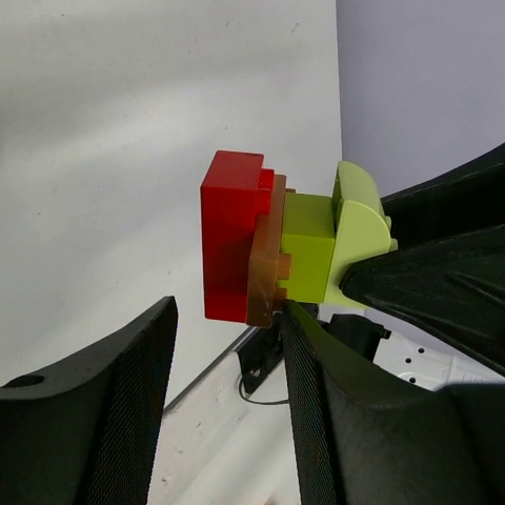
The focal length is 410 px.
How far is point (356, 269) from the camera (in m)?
0.143
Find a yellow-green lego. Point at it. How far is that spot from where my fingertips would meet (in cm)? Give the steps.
Where the fingertips would meet: at (227, 304), depth ≈ 14.9 cm
Yellow-green lego: at (361, 221), depth ≈ 13.7 cm
Forward = object depth − fingertip depth = 13.7 − 14.9 = -1.2 cm
Right of the fingertips ≈ 4.5 cm
Down from the fingertips ≈ -2.9 cm
Distance = √(forward² + right² + down²) = √((-1.2)² + 4.5² + (-2.9)²) = 5.5 cm
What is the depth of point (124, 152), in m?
0.333
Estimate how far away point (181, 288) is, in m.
0.416
